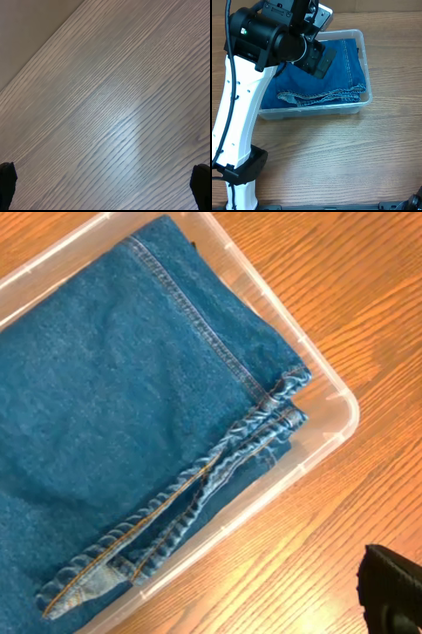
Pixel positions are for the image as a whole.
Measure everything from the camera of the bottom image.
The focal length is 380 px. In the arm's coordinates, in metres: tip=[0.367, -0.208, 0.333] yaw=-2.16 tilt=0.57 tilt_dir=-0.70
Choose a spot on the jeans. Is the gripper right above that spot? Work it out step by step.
Jeans: pixel (89, 413)
Spot straight below the gripper: (152, 494)
Offset right in the image ≈ -0.054 m
Offset up in the image ≈ 0.068 m
Image right, in the arm's axes = (cos(yaw), sin(yaw)) = (cos(-2.16), sin(-2.16)) = (-0.556, -0.831)
Image up, in the arm's axes = (-sin(yaw), cos(yaw)) = (0.831, -0.556)
Move = offset right · image right + offset up · image up = -0.054 · (-0.556, -0.831) + 0.068 · (0.831, -0.556) = (0.087, 0.007) m
Target = tip + move = (0.367, -0.208) + (0.087, 0.007) = (0.454, -0.201) m
Length of the move = √(0.087² + 0.007²) = 0.087 m
Lined up (within 0.02 m)? 0.087 ≥ 0.02, so no
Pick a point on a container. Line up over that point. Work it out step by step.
Container: pixel (330, 435)
Spot straight below the gripper: (152, 494)
Offset right in the image ≈ 0.146 m
Offset up in the image ≈ 0.051 m
Image right, in the arm's axes = (cos(yaw), sin(yaw)) = (cos(-2.16), sin(-2.16)) = (-0.556, -0.831)
Image up, in the arm's axes = (-sin(yaw), cos(yaw)) = (0.831, -0.556)
Move = offset right · image right + offset up · image up = 0.146 · (-0.556, -0.831) + 0.051 · (0.831, -0.556) = (-0.039, -0.150) m
Target = tip + move = (0.367, -0.208) + (-0.039, -0.150) = (0.328, -0.358) m
Length of the move = √((-0.039)² + (-0.150)²) = 0.155 m
Lined up already (within 0.02 m)? 0.155 ≥ 0.02, so no
